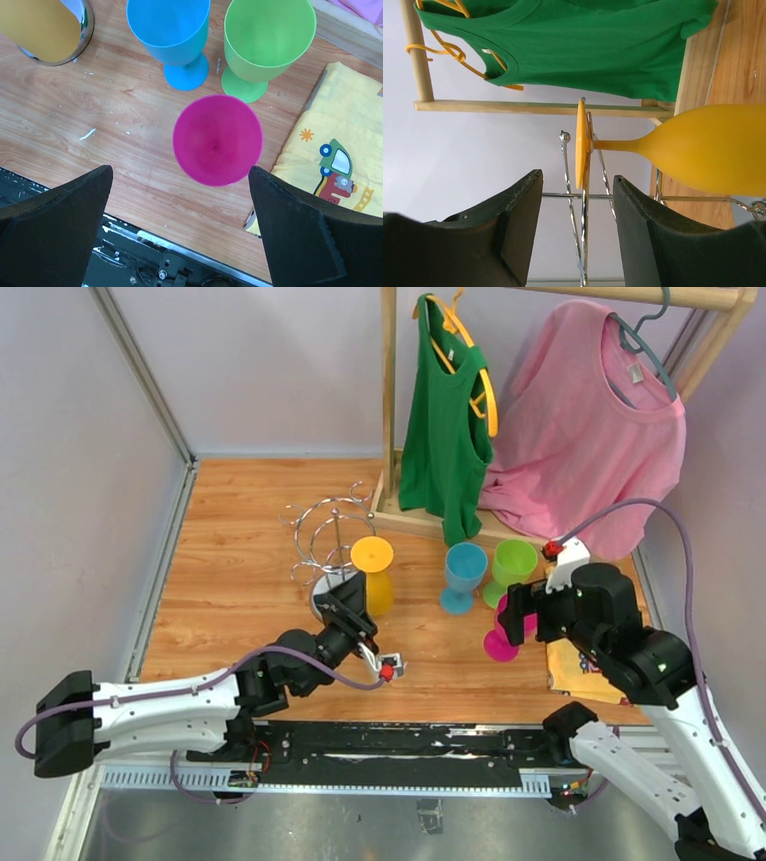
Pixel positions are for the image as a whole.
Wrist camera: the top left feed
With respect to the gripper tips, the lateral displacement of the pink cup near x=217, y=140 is 0.043 metres right.
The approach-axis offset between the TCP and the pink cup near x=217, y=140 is 0.120 metres.
